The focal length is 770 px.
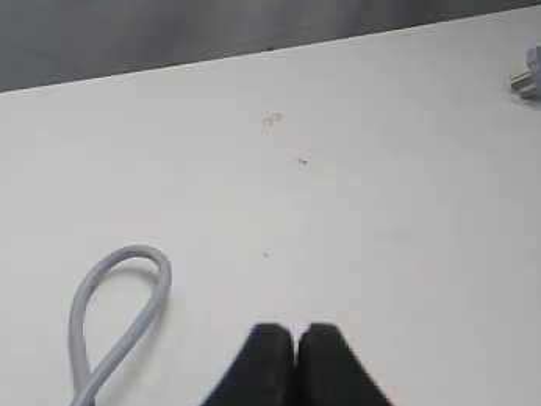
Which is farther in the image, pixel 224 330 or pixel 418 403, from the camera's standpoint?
pixel 224 330

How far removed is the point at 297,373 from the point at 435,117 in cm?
46.0

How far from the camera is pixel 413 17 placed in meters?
0.968

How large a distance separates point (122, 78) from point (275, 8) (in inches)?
13.31

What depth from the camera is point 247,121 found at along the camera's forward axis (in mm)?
569

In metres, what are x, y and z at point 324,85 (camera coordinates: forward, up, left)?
(0.604, 0.093, -0.042)

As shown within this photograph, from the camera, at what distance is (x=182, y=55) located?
96.5cm

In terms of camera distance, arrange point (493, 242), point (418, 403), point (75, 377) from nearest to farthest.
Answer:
point (418, 403) → point (75, 377) → point (493, 242)

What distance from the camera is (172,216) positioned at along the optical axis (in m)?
0.475

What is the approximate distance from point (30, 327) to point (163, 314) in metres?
0.070

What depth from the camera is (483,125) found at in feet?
1.705

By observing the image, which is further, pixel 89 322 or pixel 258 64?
pixel 258 64

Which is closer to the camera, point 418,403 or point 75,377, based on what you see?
point 418,403

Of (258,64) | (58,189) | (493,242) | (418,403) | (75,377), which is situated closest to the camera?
(418,403)

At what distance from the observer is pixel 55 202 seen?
50.6 cm

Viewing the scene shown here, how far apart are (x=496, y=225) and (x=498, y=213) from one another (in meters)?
0.012

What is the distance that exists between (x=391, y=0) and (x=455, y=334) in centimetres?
67.2

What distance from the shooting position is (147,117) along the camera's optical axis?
0.595 metres

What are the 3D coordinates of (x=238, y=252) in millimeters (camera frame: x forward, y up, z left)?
(436, -28, 18)

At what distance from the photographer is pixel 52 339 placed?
15.54 inches

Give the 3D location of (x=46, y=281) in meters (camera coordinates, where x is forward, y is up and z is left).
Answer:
(0.435, -0.044, 0.126)

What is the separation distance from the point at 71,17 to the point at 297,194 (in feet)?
1.809

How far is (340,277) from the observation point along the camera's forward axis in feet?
1.335
